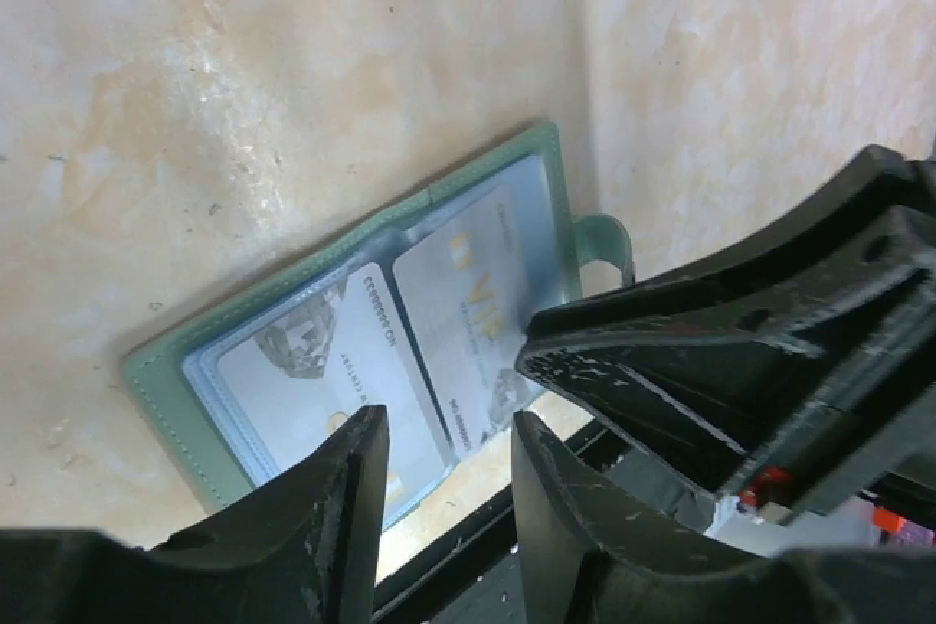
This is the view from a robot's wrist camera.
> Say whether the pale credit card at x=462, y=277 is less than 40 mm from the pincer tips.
Nope.
